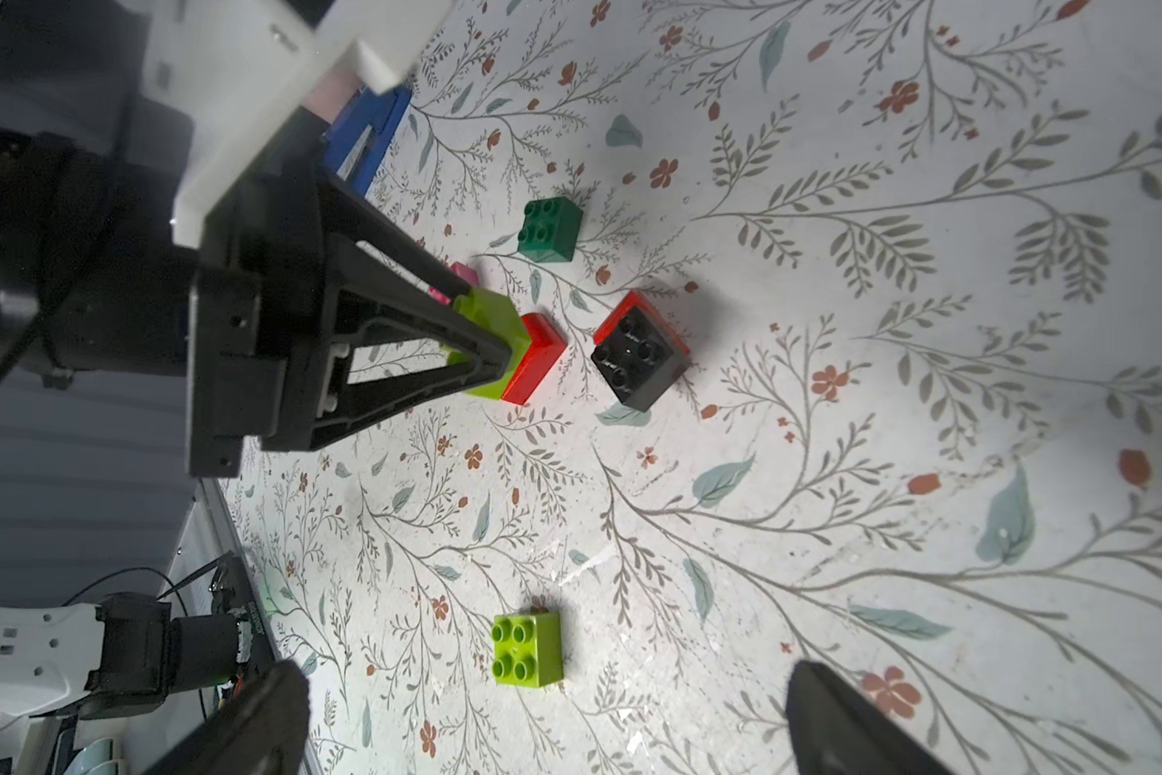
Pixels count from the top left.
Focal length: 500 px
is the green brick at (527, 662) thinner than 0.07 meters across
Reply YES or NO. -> YES
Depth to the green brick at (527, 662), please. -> 0.252 meters
